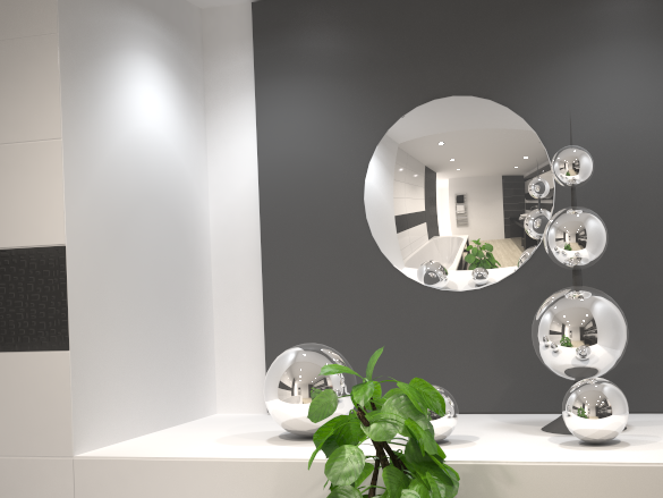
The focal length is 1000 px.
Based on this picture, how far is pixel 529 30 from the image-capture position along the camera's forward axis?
3.11 metres

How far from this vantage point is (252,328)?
343cm

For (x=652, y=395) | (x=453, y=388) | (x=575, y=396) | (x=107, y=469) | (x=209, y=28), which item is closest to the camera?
(x=575, y=396)

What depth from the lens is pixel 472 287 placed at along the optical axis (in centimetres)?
314

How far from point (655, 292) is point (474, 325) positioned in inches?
22.1

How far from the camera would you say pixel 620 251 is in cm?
300

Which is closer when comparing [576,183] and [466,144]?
[576,183]

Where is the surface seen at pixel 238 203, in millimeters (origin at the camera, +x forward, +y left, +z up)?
(3457, 316, 154)

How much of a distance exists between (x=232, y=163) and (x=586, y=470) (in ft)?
5.68

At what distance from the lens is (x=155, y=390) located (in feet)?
10.1

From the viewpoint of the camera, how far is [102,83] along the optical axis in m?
2.90

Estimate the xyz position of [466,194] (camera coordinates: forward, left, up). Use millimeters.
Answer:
(3106, -419, 169)

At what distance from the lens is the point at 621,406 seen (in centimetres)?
240

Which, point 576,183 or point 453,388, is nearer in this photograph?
point 576,183

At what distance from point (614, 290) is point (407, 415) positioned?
1162mm

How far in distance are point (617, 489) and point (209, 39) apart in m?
2.10

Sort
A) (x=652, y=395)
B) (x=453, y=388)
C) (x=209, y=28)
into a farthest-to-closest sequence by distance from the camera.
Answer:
(x=209, y=28)
(x=453, y=388)
(x=652, y=395)

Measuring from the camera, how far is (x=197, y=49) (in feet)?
11.4

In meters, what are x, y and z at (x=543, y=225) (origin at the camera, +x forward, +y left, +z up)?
(3.07, -0.65, 0.07)

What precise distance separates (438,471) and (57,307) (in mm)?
1152

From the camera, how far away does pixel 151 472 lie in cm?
259

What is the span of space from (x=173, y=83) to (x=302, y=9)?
491mm

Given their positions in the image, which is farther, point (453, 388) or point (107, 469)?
point (453, 388)
